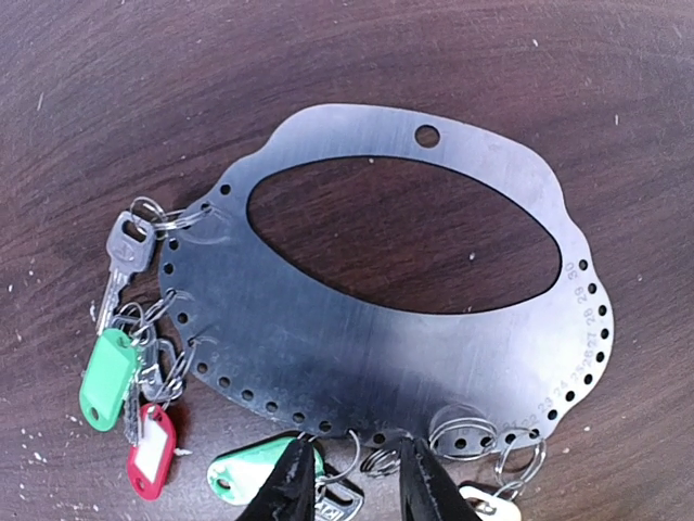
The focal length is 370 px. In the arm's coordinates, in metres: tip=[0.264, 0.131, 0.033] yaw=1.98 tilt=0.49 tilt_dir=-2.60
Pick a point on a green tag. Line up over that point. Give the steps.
Green tag: at (112, 368)
Going straight down, the gripper lands at: (362, 423)
Offset right in the image ~ -0.098 m
Offset up in the image ~ 0.015 m
Image right, in the arm's axes = (cos(yaw), sin(yaw)) = (cos(1.98), sin(1.98)) = (-0.398, 0.917)
Image up, in the arm's axes = (-sin(yaw), cos(yaw)) = (-0.917, -0.398)
Move = offset right * image right + offset up * image up = -0.098 * (-0.398, 0.917) + 0.015 * (-0.917, -0.398) = (0.025, -0.096) m
Goal = tip + move = (0.264, 0.131) + (0.025, -0.096) = (0.289, 0.035) m
Length of the move = sqrt(0.025**2 + (-0.096)**2) = 0.099 m
Lined up before moving (within 0.02 m)? 0.099 >= 0.02, so no
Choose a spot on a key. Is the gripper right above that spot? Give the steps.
Key: at (131, 254)
Going straight down, the gripper lands at: (362, 423)
Offset right in the image ~ -0.088 m
Offset up in the image ~ 0.060 m
Image right, in the arm's axes = (cos(yaw), sin(yaw)) = (cos(1.98), sin(1.98)) = (-0.398, 0.917)
Image up, in the arm's axes = (-sin(yaw), cos(yaw)) = (-0.917, -0.398)
Move = offset right * image right + offset up * image up = -0.088 * (-0.398, 0.917) + 0.060 * (-0.917, -0.398) = (-0.020, -0.105) m
Goal = tip + move = (0.264, 0.131) + (-0.020, -0.105) = (0.244, 0.026) m
Length of the move = sqrt((-0.020)**2 + (-0.105)**2) = 0.107 m
Lined up (within 0.02 m)? 0.107 >= 0.02, so no
